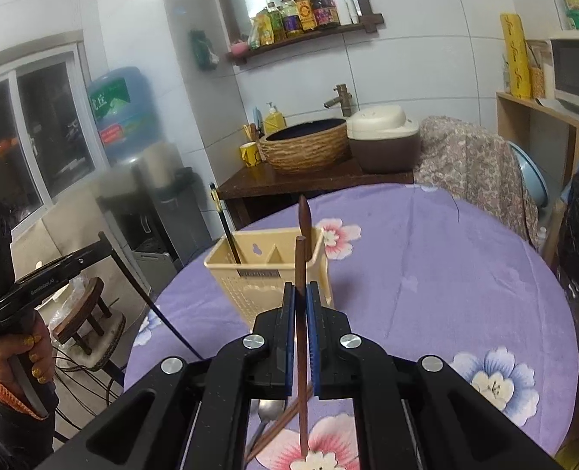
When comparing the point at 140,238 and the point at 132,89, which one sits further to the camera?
the point at 140,238

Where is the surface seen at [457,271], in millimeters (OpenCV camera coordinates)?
(275, 64, 369)

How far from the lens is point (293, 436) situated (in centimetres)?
24.3

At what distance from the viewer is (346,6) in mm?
769

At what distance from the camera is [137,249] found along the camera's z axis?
1.145 meters

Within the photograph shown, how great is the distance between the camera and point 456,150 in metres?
0.645

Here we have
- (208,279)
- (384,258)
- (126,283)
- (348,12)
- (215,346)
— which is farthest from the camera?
(126,283)

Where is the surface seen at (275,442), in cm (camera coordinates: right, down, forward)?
(-2.0, 24.5, 24.0)

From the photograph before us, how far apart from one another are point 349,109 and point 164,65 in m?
0.828

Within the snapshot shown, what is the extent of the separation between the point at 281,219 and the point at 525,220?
843mm

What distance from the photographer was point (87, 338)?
0.584 meters

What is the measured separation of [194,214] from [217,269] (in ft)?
3.188

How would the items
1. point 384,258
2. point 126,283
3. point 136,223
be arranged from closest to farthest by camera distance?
point 384,258
point 136,223
point 126,283

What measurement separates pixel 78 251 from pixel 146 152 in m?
0.806

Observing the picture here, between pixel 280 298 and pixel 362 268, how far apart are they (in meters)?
0.201

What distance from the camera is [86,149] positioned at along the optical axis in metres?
0.965

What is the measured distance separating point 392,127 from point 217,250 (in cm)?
61.9

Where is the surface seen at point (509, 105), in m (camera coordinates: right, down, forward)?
(0.998, -0.577, 0.774)

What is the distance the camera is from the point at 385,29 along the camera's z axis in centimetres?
83.2

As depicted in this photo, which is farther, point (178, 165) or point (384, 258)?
point (178, 165)

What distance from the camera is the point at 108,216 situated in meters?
1.051

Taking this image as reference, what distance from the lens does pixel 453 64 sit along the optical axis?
2.654 feet

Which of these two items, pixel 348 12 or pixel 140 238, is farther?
pixel 140 238
